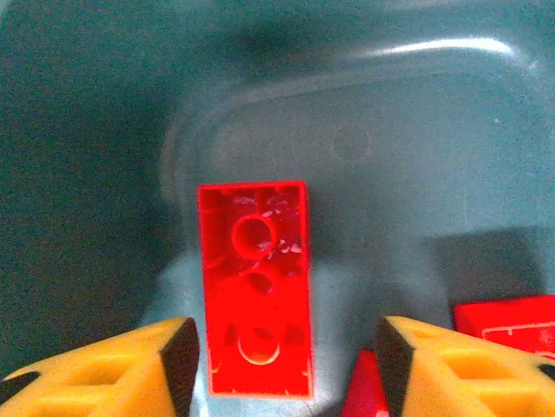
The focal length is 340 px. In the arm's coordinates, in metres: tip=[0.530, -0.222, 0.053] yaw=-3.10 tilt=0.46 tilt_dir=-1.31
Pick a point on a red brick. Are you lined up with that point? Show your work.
Red brick: at (256, 287)
Where the gripper would land: (289, 322)
Error right in the image ≈ -0.011 m
Error up in the image ≈ 0.009 m
Image right, in the arm's axes = (cos(yaw), sin(yaw)) = (cos(-3.10), sin(-3.10)) = (-0.999, -0.042)
Image up, in the arm's axes = (-sin(yaw), cos(yaw)) = (0.042, -0.999)
Move = error right · image right + error up · image up = -0.011 · (-0.999, -0.042) + 0.009 · (0.042, -0.999) = (0.011, -0.009) m
New position = tip + move = (0.530, -0.222) + (0.011, -0.009) = (0.541, -0.231) m
Distance to move = √(0.011² + (-0.009)²) = 0.014 m
Lined up (within 0.02 m)? 0.014 < 0.02, so yes
